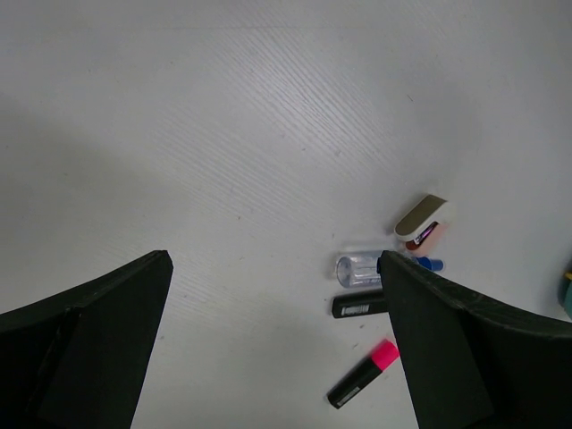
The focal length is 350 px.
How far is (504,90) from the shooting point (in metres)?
0.364

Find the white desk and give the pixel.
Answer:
(268, 107)

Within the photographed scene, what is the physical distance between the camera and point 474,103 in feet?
1.163

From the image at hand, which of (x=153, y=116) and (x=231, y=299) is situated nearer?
(x=153, y=116)

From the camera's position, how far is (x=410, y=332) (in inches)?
4.55

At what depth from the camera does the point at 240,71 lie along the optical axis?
0.259m

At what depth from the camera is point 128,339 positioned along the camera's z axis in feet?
0.362

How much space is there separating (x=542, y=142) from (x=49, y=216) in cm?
51.2

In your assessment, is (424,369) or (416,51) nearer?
(424,369)

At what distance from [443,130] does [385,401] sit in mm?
364

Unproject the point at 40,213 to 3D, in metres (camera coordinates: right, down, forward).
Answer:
(-0.172, -0.004, 0.241)

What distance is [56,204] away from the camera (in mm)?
243

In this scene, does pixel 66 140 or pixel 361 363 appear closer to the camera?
pixel 66 140

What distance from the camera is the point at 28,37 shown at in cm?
20.6

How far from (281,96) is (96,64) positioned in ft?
0.424

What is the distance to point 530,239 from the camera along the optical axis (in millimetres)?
476

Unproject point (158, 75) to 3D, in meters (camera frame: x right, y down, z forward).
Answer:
(-0.090, -0.099, 0.239)

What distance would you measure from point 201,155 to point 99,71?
8.5 cm
